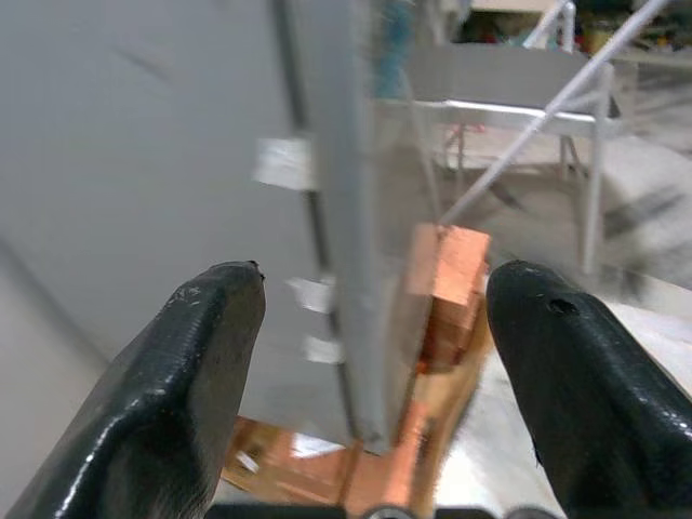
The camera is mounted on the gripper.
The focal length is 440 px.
ok so point (437, 473) and point (307, 325), which one is further away from the camera in this shot
Answer in a sentence.
=> Of point (437, 473) and point (307, 325), the more distant from the viewpoint is point (437, 473).
Where along the depth axis is point (442, 399), counting from the camera (m)? Answer in a sentence.
=> From the lens, point (442, 399) is about 0.844 m away.
Checking: how far is point (350, 431) from my camera right now (m)? Answer in a sentence.
=> The estimated depth of point (350, 431) from the camera is 0.569 m.
please estimate depth for point (437, 438)
(in m) Answer in a sentence.
=> Seen from the camera, point (437, 438) lies at a depth of 0.766 m.
Point (574, 301) is how far from the camera (m)? Answer in a sentence.
=> The camera is separated from point (574, 301) by 0.073 m.
In this picture, how far from the camera is point (268, 105) (m)? Answer in a sentence.
=> In this image, the depth of point (268, 105) is roughly 0.256 m.
